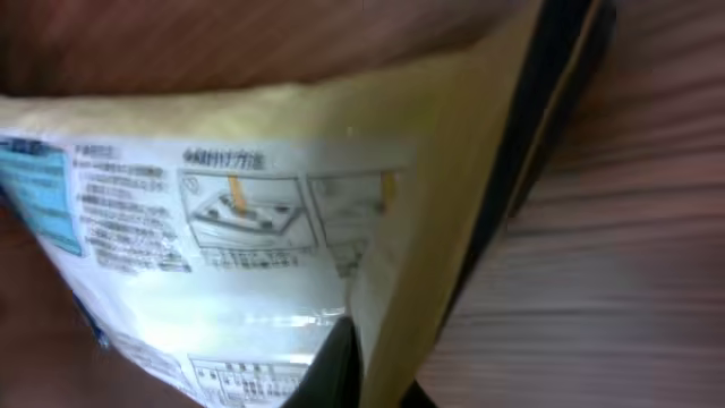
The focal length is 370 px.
### 7 centimeters — is the surface at (193, 147) closer than that to the camera?
No

### The surface at (658, 33) from the surface at (628, 163), distance? In centimeters, please.
~3.2 centimeters

### please estimate depth for the surface at (628, 163)
In centimeters, please.
~9.8 centimeters

